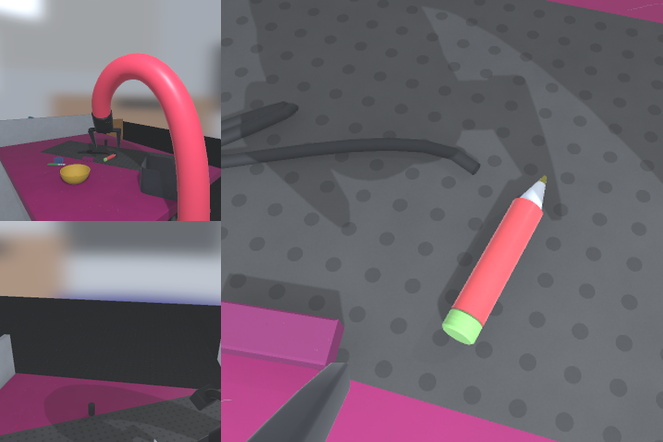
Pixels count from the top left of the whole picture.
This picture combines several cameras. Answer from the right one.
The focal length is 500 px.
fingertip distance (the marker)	7.8 cm
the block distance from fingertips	10.6 cm
